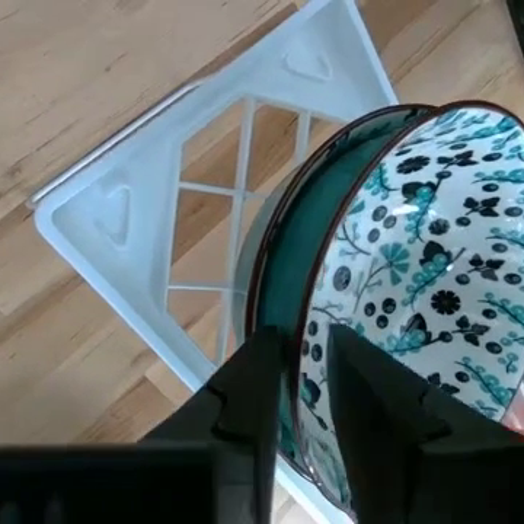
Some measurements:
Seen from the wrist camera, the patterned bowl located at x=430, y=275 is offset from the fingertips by 0.05 meters to the right.
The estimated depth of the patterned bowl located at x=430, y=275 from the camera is 0.18 meters.
